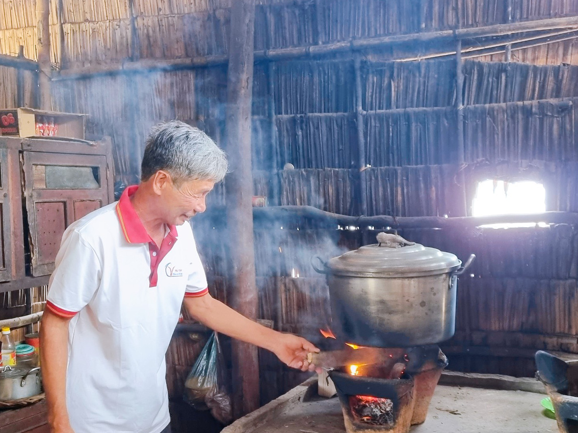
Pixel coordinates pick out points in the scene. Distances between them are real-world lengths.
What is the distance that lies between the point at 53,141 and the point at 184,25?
175cm

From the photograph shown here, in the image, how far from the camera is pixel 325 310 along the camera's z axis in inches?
221

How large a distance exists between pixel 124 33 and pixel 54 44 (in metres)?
0.75

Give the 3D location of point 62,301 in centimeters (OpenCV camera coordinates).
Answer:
(-96, 36, 289)

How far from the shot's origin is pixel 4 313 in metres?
5.69

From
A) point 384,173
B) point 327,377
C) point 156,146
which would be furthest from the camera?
point 384,173

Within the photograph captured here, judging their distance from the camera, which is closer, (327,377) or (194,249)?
(194,249)

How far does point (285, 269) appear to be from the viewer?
5.78 meters

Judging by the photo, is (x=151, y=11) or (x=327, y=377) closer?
(x=327, y=377)

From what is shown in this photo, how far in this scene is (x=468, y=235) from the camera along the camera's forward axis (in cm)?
511

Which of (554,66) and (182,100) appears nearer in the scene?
(554,66)

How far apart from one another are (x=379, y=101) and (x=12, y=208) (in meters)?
2.85

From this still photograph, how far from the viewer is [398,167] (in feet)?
17.5

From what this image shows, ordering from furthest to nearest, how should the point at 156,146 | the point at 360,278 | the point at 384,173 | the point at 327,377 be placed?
the point at 384,173 → the point at 327,377 → the point at 360,278 → the point at 156,146

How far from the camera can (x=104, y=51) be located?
6331 mm

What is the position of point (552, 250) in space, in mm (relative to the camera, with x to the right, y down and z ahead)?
(1936, 253, 4902)

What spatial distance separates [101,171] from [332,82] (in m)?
2.00

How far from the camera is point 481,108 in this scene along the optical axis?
508 cm

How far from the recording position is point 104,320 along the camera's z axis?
3.07m

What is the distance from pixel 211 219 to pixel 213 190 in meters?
0.30

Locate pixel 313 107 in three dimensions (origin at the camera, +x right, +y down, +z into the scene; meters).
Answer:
(0.20, -0.91, 5.66)

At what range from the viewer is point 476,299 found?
5.14 m

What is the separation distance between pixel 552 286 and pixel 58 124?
4302 mm
